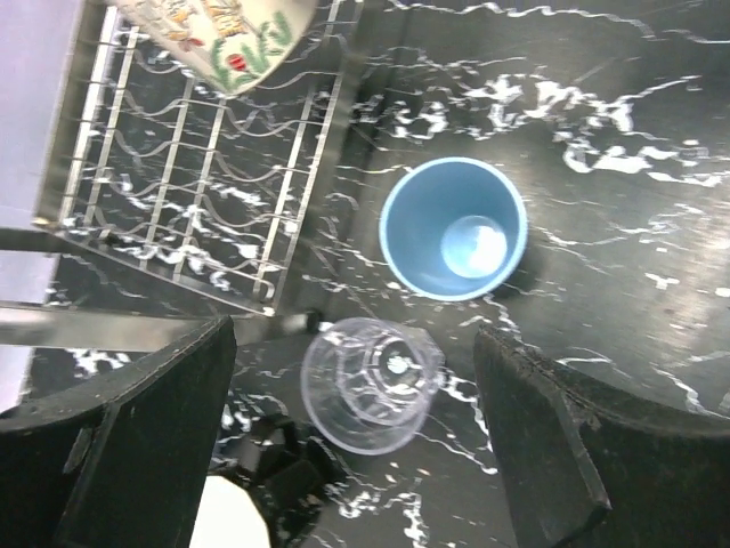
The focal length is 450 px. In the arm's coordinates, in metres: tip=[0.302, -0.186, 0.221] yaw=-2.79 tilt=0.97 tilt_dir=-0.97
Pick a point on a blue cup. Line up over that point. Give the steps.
Blue cup: at (454, 217)
Going straight down, the gripper lands at: (447, 316)
Offset right in the picture: about 0.008 m
Offset up in the picture: about 0.073 m
Picture right, in the arm's axes = (cos(yaw), sin(yaw)) = (cos(-2.79), sin(-2.79)) = (-0.939, -0.344)
Picture up, in the arm's axes = (-sin(yaw), cos(yaw)) = (0.344, -0.939)
Move = offset right * picture right + offset up * picture up = 0.008 * (-0.939, -0.344) + 0.073 * (0.344, -0.939) = (0.018, -0.071) m
Target = tip + move = (0.302, -0.186) + (0.018, -0.071) = (0.320, -0.257) m
Length of the move = sqrt(0.018^2 + (-0.071)^2) = 0.073 m
Lined up before moving (within 0.02 m)? 0.073 >= 0.02, so no
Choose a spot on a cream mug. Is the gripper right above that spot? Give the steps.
Cream mug: at (234, 42)
Going straight down, the gripper lands at: (447, 316)
Offset right in the picture: about -0.105 m
Offset up in the picture: about 0.165 m
Picture right, in the arm's axes = (cos(yaw), sin(yaw)) = (cos(-2.79), sin(-2.79)) = (-0.939, -0.344)
Picture up, in the arm's axes = (-sin(yaw), cos(yaw)) = (0.344, -0.939)
Move = offset right * picture right + offset up * picture up = -0.105 * (-0.939, -0.344) + 0.165 * (0.344, -0.939) = (0.155, -0.119) m
Target = tip + move = (0.302, -0.186) + (0.155, -0.119) = (0.457, -0.305) m
Length of the move = sqrt(0.155^2 + (-0.119)^2) = 0.195 m
Lined up (within 0.02 m)? 0.195 >= 0.02, so no
